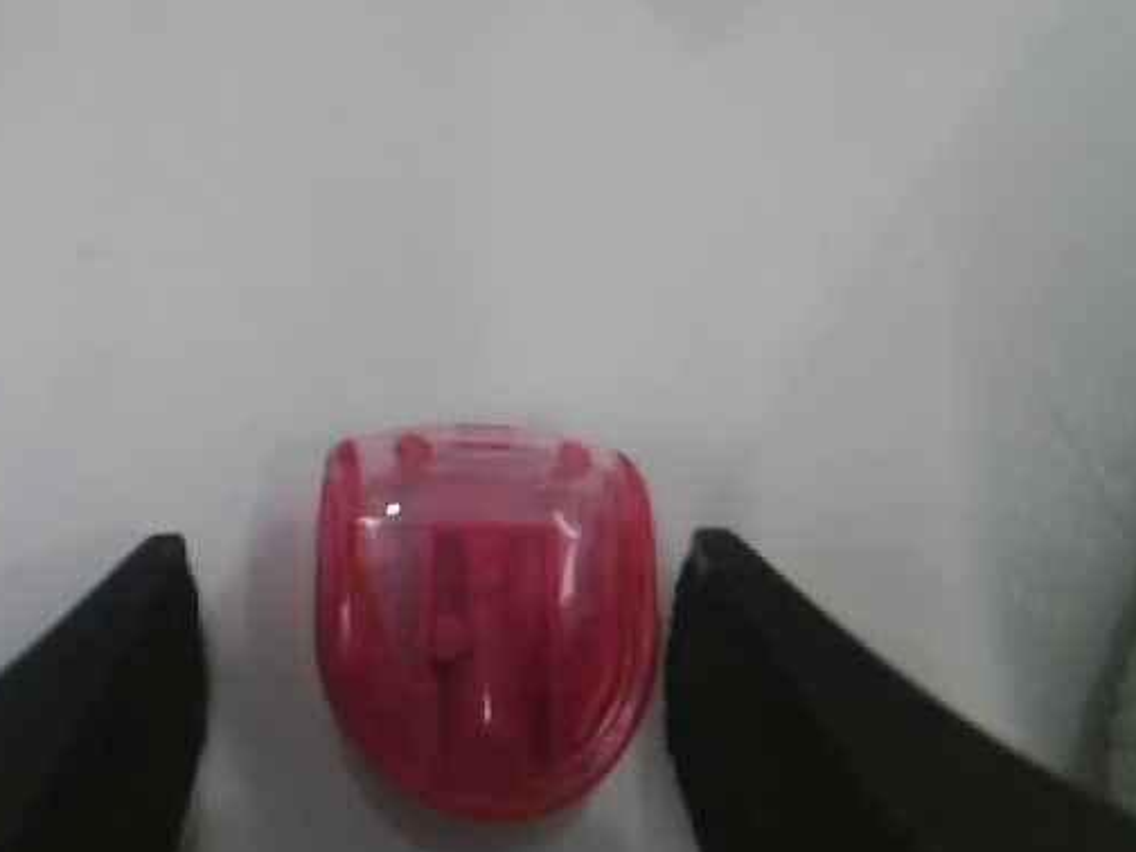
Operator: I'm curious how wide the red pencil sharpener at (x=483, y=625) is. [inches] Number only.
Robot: 1.4
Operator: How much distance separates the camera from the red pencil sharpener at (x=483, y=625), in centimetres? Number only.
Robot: 11.8
